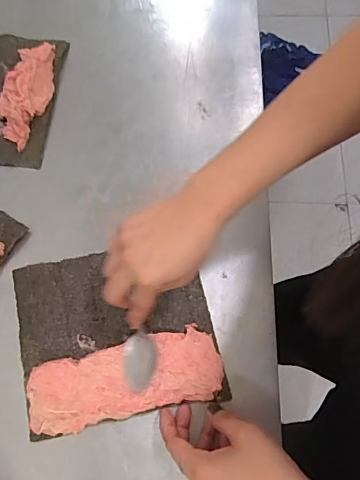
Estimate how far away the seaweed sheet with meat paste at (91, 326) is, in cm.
45.5
